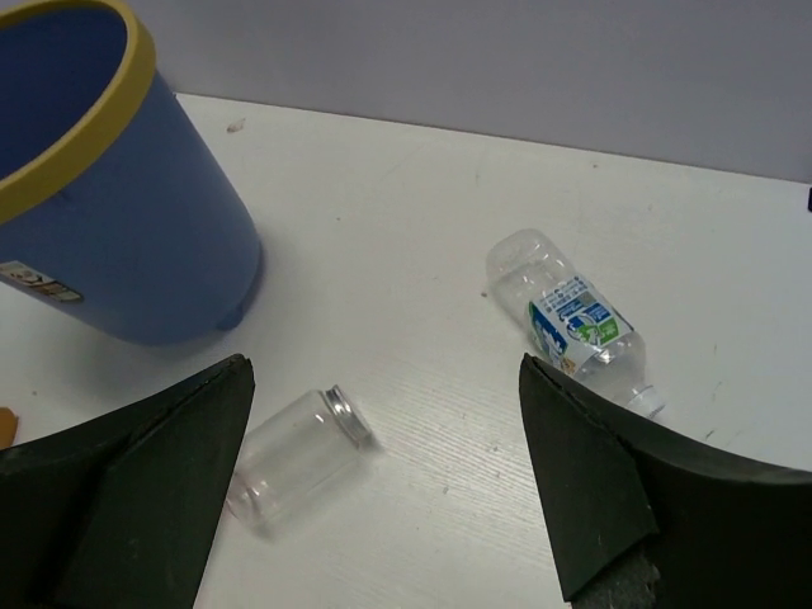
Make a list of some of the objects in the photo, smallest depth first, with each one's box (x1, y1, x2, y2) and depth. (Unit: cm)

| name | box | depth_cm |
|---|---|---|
| blue trash bin | [0, 0, 260, 345] | 36.7 |
| clear plastic bottle | [486, 230, 665, 417] | 41.2 |
| clear plastic jar | [226, 386, 372, 529] | 47.2 |
| orange object | [0, 407, 18, 449] | 55.3 |

